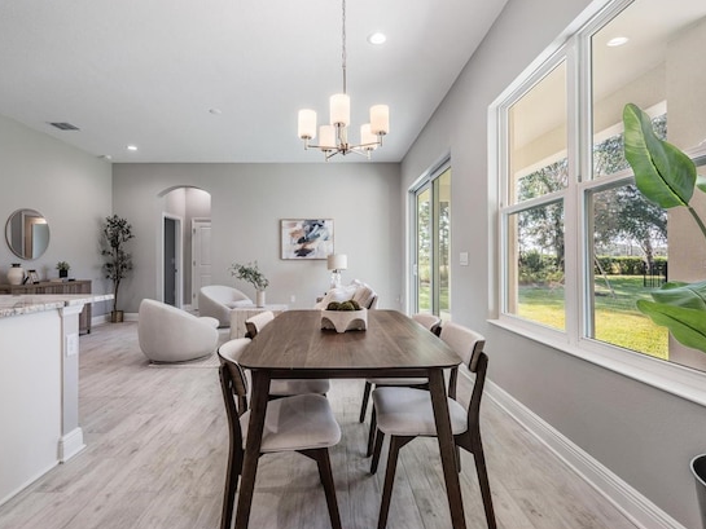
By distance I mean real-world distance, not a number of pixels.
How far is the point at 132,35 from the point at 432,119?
3222 mm

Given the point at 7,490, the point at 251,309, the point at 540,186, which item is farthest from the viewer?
the point at 251,309

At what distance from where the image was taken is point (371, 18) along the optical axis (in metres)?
2.63

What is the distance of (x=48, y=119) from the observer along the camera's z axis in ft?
14.2

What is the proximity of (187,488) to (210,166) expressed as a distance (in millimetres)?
5716

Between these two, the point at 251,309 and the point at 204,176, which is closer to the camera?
the point at 251,309

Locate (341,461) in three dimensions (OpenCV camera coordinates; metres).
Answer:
(-0.07, 1.07, 1.92)

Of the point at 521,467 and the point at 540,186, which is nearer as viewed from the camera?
the point at 521,467

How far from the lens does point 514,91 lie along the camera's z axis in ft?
8.47

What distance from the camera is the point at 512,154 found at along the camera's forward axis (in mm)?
2795

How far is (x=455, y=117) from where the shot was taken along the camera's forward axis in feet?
11.8

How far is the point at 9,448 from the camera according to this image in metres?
1.54

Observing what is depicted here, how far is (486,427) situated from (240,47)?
11.4 ft

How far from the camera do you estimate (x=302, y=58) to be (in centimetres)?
313

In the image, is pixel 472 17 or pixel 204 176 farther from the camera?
pixel 204 176

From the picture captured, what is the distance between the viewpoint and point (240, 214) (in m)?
6.30

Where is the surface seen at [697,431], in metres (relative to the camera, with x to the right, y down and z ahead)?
(1.17, 0.57, 1.27)

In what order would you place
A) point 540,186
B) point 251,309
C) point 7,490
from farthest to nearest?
point 251,309
point 540,186
point 7,490

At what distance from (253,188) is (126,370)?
149 inches

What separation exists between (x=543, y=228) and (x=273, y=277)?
15.8ft

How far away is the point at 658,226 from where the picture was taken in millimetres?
1546

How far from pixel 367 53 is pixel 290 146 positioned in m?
2.63

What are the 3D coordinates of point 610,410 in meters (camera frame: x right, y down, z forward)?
(1.14, 0.65, 1.64)
